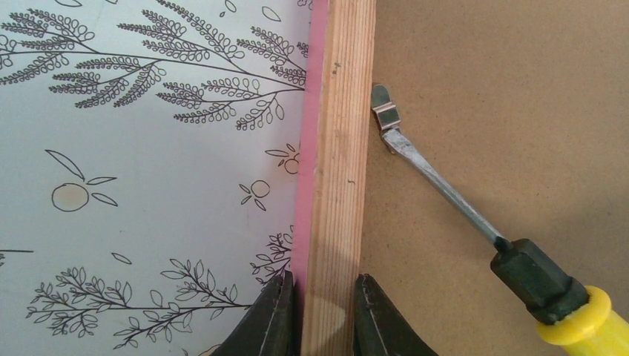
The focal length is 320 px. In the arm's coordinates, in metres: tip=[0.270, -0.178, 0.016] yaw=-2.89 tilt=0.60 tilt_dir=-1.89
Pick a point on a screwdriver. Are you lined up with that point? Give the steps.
Screwdriver: pixel (581, 326)
Spot straight below the gripper: (322, 293)
Gap right in the image ≈ 0.051 m
Gap up in the image ≈ -0.003 m
Image right, in the arm's axes = (cos(yaw), sin(yaw)) = (cos(-2.89), sin(-2.89)) = (-0.969, -0.249)
Image up, in the arm's axes = (-sin(yaw), cos(yaw)) = (0.249, -0.969)
Move = gap right * image right + gap up * image up = 0.051 * (-0.969, -0.249) + (-0.003) * (0.249, -0.969) = (-0.050, -0.010) m
Goal = tip + move = (0.270, -0.178) + (-0.050, -0.010) = (0.220, -0.188) m
Length of the move = sqrt((-0.050)^2 + (-0.010)^2) = 0.051 m
Lined up (within 0.02 m)? 0.051 >= 0.02, so no
